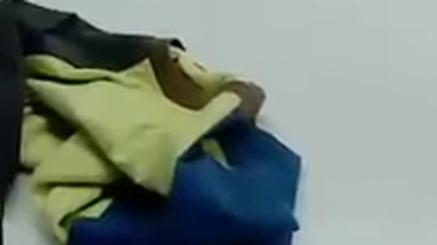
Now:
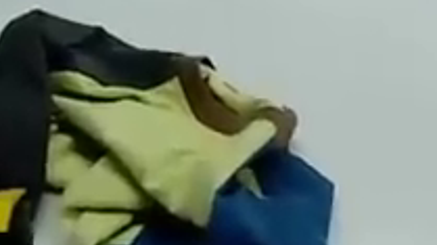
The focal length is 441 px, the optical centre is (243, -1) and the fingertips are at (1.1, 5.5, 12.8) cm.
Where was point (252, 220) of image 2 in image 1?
[218, 190]
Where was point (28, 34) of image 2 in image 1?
[3, 20]
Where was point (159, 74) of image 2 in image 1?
[131, 57]
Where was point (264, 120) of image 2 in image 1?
[229, 93]
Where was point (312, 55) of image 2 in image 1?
[283, 37]
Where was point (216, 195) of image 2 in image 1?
[178, 163]
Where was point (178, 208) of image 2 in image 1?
[143, 178]
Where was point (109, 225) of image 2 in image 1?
[79, 198]
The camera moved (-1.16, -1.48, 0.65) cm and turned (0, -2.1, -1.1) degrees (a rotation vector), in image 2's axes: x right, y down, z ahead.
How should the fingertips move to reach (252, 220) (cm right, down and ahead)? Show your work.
In image 1: (218, 190)
Lens distortion: too large to triangulate
Estimated depth ≈ 18.8 cm
Right of the camera ≈ 0.4 cm
Down from the camera ≈ 10.3 cm
Offset = (right, down, depth) − fingertips = (0.4, 10.3, 18.8) − (1.1, 5.5, 12.8) = (-0.7, 4.8, 6.0) cm
Would closing now pinch that exact spot? no
